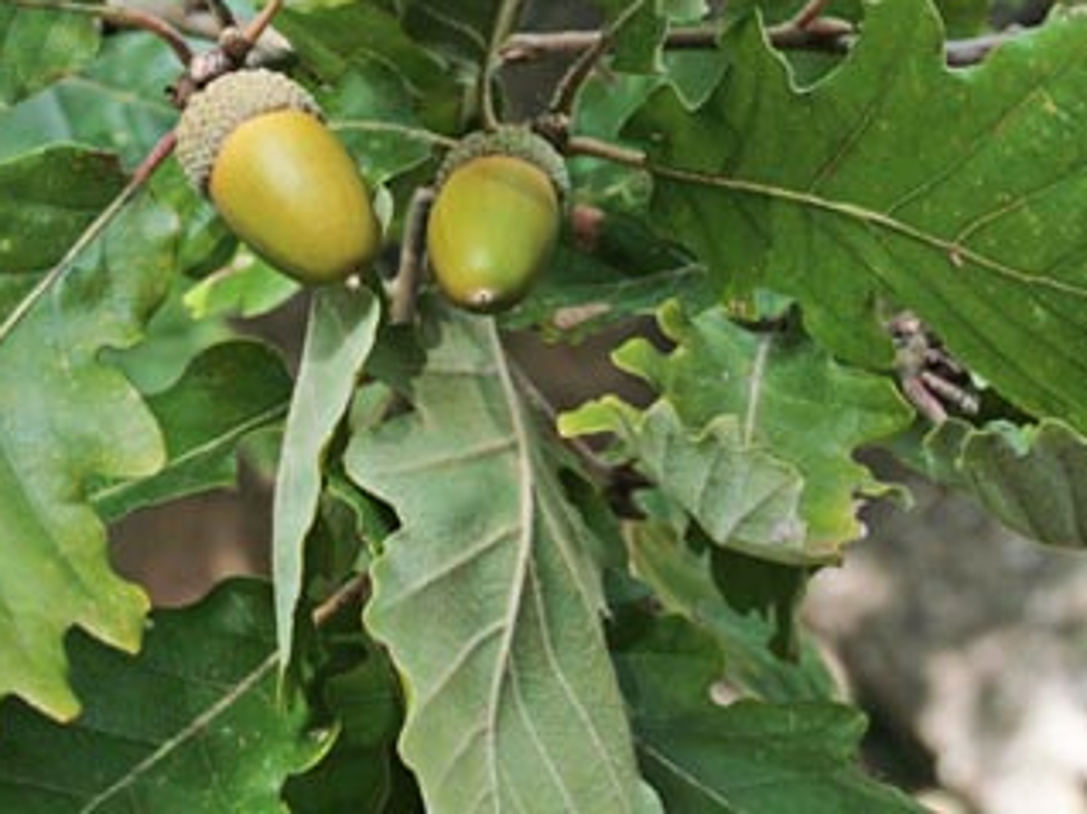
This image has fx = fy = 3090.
Depth of point (x=234, y=182) from the viewer in cm? Reply in plain English. The camera is separated from point (x=234, y=182) by 34.2 centimeters.
What distance separates the acorn cap near (x=230, y=114) from the camera in cm? Reply in plain English. Along the camera's viewing axis, the acorn cap near (x=230, y=114) is 34.7 centimeters out.
distance from camera to the acorn near (x=278, y=176) in cm? Reply in plain English. The picture puts the acorn near (x=278, y=176) at a depth of 33.9 centimeters.
Work out how far the green leaf near (x=999, y=224) is from the camera's viewpoint. Measure in cm. Reply in plain English. The camera's distance to the green leaf near (x=999, y=224) comes out to 33.8 centimeters.
What depth would a depth sensor at the camera report for point (x=1040, y=501) in cm? Reply in plain English. Point (x=1040, y=501) sits 33.1 centimeters from the camera.
What's the camera depth reading for point (x=466, y=268) in cm? Reply in plain English. Point (x=466, y=268) sits 34.5 centimeters from the camera.
Give the depth of point (x=784, y=210) relative to the camera. Measure in cm. Reply in plain English. Looking through the camera, point (x=784, y=210) is about 35.9 centimeters away.
